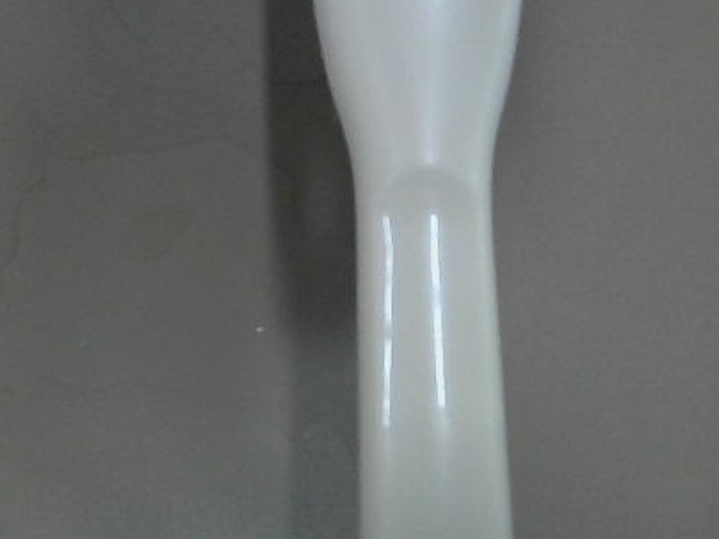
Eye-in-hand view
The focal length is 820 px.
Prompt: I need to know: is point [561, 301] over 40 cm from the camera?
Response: No

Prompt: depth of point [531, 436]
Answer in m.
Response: Around 0.268 m

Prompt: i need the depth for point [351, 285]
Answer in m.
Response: Around 0.251 m

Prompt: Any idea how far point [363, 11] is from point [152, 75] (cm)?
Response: Around 11.1 cm

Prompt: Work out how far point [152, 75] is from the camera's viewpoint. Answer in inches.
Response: Around 9.1 in

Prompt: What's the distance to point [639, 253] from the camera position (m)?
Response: Around 0.257 m

